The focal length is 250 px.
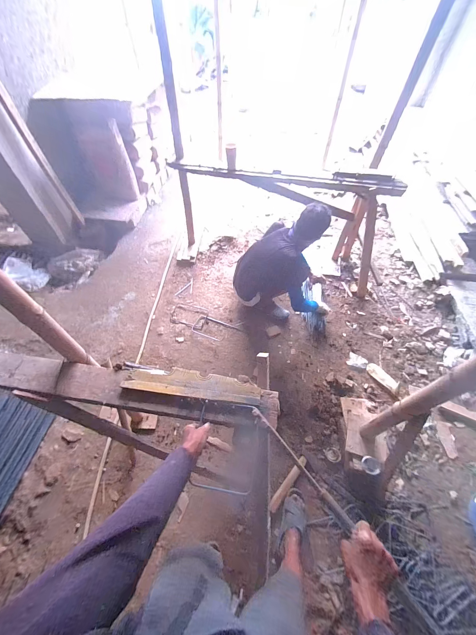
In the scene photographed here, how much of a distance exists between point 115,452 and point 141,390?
0.945m

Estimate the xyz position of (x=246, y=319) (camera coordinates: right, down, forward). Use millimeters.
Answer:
(66, 13, 1922)

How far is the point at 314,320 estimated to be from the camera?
1.899 meters

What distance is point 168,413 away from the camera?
801 millimetres

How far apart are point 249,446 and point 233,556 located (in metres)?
0.489

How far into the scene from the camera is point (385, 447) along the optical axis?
4.295ft

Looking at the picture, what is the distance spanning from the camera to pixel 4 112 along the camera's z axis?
179.7 centimetres

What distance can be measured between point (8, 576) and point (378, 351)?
243.1cm

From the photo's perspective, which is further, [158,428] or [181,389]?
[158,428]

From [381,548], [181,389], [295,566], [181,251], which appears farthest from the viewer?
[181,251]

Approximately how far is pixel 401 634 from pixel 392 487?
51.6cm

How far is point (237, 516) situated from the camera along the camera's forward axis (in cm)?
129.7

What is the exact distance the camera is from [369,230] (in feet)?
5.599

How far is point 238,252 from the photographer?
8.379 feet

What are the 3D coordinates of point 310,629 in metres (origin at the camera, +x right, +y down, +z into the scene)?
(0.310, 1.346, 1.064)

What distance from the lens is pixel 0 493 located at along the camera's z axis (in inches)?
55.04

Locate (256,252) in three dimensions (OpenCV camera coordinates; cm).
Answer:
(13.8, -48.5, 182.6)

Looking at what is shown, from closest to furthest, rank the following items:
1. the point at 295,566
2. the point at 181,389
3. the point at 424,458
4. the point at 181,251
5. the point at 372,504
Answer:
the point at 181,389 → the point at 295,566 → the point at 372,504 → the point at 424,458 → the point at 181,251

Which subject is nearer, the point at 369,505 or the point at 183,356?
the point at 369,505

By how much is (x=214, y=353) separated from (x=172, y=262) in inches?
41.69

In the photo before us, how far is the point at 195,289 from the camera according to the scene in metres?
2.133

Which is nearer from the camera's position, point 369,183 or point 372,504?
point 372,504

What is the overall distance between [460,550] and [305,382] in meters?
1.024
